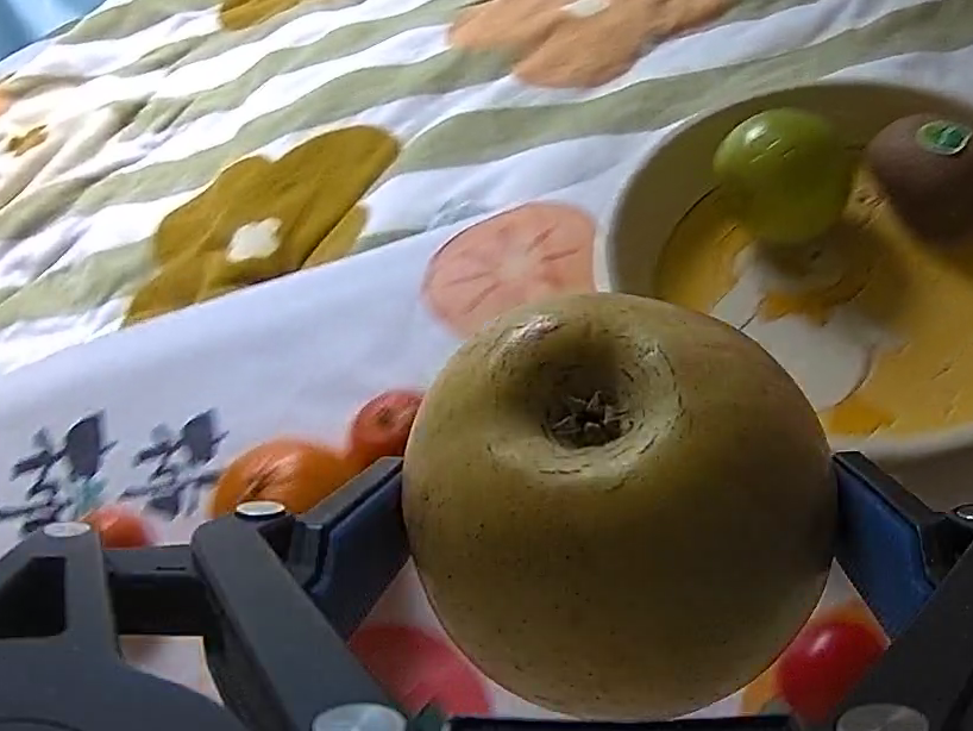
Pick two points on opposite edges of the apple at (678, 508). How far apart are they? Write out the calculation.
Real size ≈ 6.2 cm
Edge pixels: (402, 498), (834, 514)
Apparent size = √((834 − 402)² + (514 − 498)²) = 432 px
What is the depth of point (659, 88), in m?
0.796
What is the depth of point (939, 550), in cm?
10.1
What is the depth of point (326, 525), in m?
0.108
